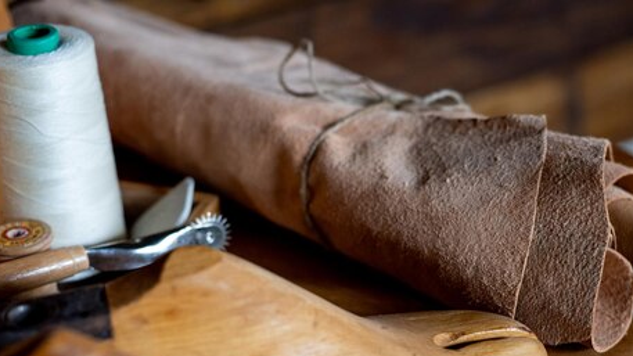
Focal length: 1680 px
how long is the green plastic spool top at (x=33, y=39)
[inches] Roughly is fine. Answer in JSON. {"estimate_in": 1}
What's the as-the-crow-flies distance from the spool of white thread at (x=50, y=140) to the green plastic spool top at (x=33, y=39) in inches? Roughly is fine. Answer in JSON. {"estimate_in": 2}
